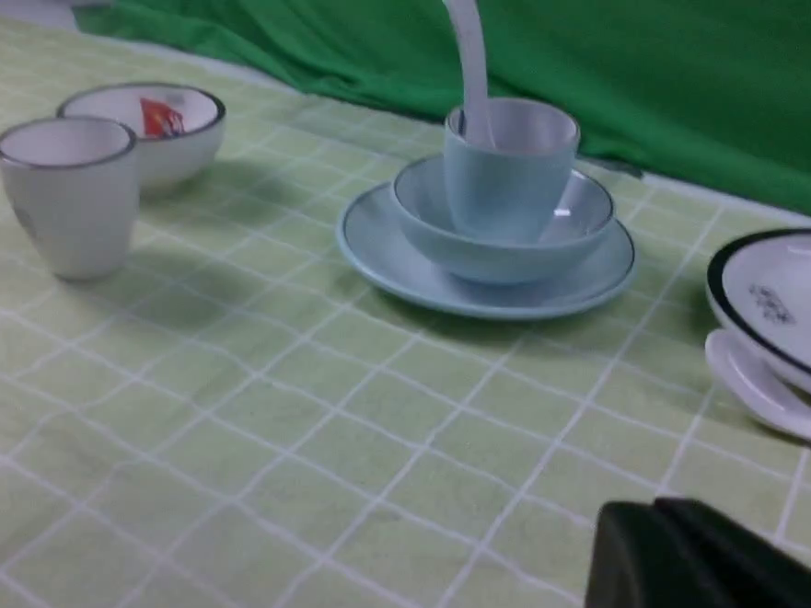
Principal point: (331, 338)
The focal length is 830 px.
<question>What are the coordinates, in metres, of the cup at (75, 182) in a camera-centered frame with axes x right, y down, z forward?</question>
<answer>(-0.135, -0.083, 0.442)</answer>
